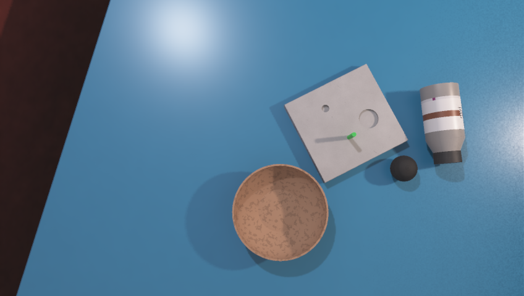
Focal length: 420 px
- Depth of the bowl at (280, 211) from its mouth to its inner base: 32mm
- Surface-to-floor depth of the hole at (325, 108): 4mm
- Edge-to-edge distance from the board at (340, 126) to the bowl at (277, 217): 16mm
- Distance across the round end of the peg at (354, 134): 5mm
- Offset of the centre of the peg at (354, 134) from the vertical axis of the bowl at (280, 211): 119mm
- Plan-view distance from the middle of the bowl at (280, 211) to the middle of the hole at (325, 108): 132mm
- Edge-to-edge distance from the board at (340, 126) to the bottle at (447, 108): 19mm
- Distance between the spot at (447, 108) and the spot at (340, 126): 118mm
